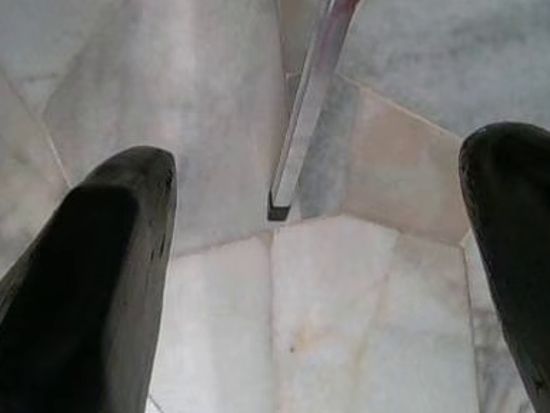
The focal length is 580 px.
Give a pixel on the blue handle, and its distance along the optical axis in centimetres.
The camera can't see the blue handle from here.
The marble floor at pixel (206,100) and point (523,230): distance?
Approximately 59.0 centimeters.
